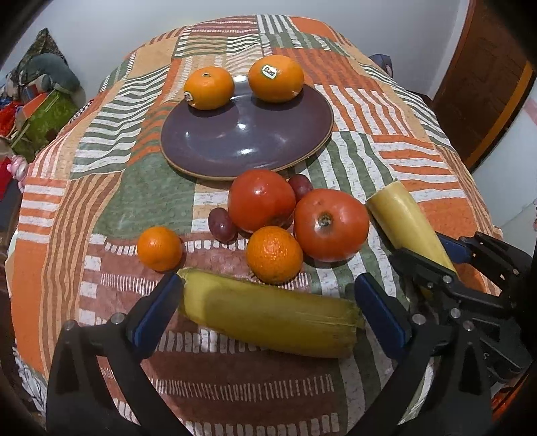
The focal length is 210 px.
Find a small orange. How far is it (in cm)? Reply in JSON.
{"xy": [275, 256], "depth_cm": 11.9}
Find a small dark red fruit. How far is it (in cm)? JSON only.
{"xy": [222, 227], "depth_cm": 14.5}
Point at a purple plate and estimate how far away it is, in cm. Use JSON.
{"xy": [239, 137], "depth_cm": 20.5}
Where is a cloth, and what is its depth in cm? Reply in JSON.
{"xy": [103, 183], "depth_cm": 19.0}
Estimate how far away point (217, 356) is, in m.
0.106
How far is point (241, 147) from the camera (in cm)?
19.7
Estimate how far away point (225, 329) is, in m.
0.102
